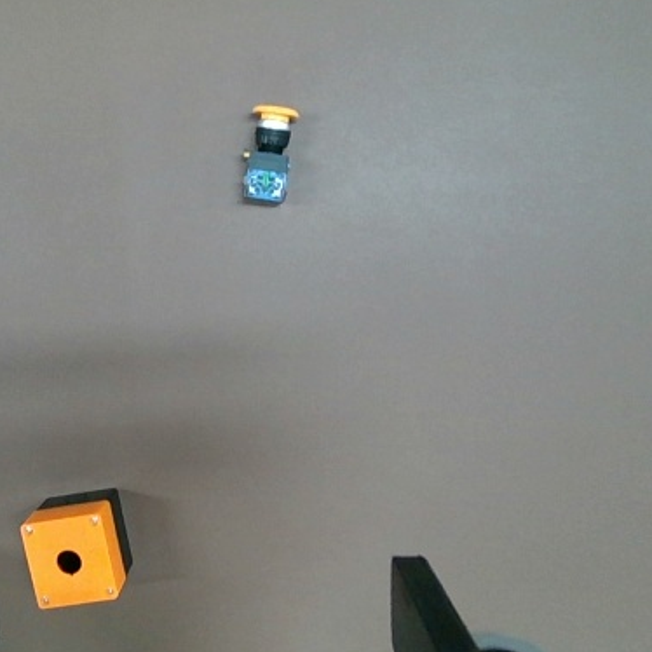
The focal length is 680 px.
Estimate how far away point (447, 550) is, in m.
0.617
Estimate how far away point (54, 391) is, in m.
0.622
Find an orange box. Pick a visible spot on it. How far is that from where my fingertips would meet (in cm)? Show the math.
Where the fingertips would meet: at (193, 570), depth ≈ 16.4 cm
Orange box: at (77, 541), depth ≈ 57.3 cm
Forward = object depth - fingertip depth = 57.3 - 16.4 = 40.9 cm
Right of the fingertips ≈ -12.6 cm
Down from the fingertips ≈ 12.4 cm
Distance = sqrt(forward^2 + right^2 + down^2) = sqrt(40.9^2 + (-12.6)^2 + 12.4^2) = 44.6 cm
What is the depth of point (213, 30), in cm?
57.2
